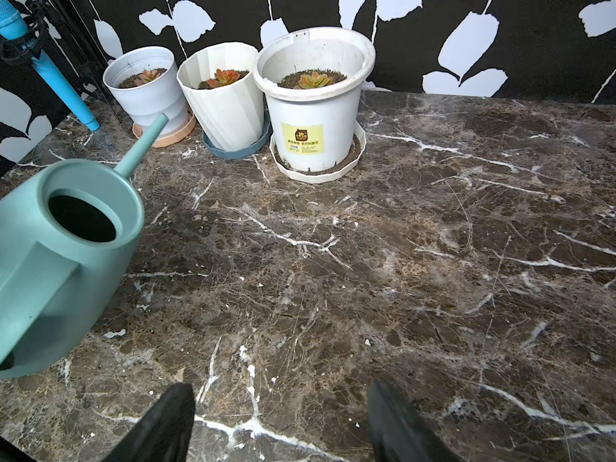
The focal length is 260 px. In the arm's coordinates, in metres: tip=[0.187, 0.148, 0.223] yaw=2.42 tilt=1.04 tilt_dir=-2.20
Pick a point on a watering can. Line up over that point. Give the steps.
Watering can: pixel (20, 288)
Spot straight below the gripper: (308, 414)
Offset right in the image ≈ -0.170 m
Offset up in the image ≈ 0.057 m
Image right, in the arm's axes = (cos(yaw), sin(yaw)) = (cos(2.42), sin(2.42)) = (-0.751, 0.661)
Image up, in the arm's axes = (-sin(yaw), cos(yaw)) = (-0.661, -0.751)
Move = offset right × image right + offset up × image up = -0.170 × (-0.751, 0.661) + 0.057 × (-0.661, -0.751) = (0.090, -0.155) m
Target = tip + move = (0.187, 0.148) + (0.090, -0.155) = (0.277, -0.007) m
Distance to move = √(0.090² + (-0.155)²) = 0.179 m
Already lined up (within 0.02 m)? 0.179 ≥ 0.02, so no
